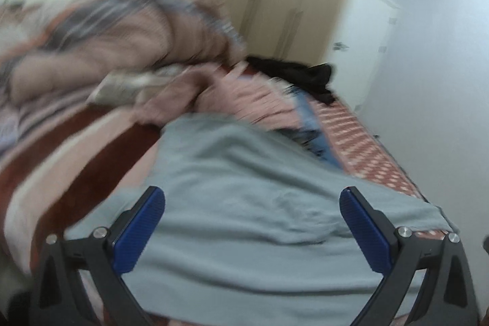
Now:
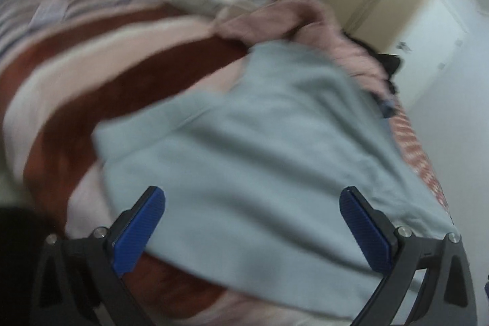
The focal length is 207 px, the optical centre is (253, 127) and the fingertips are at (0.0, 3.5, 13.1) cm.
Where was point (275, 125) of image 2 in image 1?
[182, 197]
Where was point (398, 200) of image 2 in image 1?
[324, 220]
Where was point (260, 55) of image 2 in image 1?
[169, 135]
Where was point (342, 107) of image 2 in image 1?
[252, 155]
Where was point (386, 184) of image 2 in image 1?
[310, 208]
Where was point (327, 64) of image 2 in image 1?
[226, 122]
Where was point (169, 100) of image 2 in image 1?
[104, 201]
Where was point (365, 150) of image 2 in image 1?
[286, 184]
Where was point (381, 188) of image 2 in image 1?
[299, 216]
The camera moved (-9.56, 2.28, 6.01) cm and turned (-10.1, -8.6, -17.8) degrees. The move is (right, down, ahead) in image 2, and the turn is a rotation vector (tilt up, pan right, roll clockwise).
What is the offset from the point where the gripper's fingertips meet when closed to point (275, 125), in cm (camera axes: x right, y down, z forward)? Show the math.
In image 1: (182, 197)
Lens distortion: too large to triangulate
Estimated depth: about 21.7 cm
Right of the camera = (x - centre x) * depth / focal length = (275 - 253) * 21.7 / 207 = 2.3 cm
Down from the camera = (y - centre y) * depth / focal length = (125 - 127) * 21.7 / 207 = -0.2 cm
From the fingertips = (right, down, depth) - fingertips = (2.3, -0.2, 21.7) - (0.0, 3.5, 13.1) = (2.3, -3.7, 8.6) cm
Between the fingers? no
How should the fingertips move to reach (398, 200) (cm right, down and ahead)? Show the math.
In image 1: (324, 220)
Lens distortion: too large to triangulate
Estimated depth: about 22.1 cm
Right of the camera: about 20.2 cm
Down from the camera: about 10.2 cm
From the fingertips = (right, down, depth) - fingertips = (20.2, 10.2, 22.1) - (0.0, 3.5, 13.1) = (20.2, 6.7, 9.0) cm
Between the fingers? no
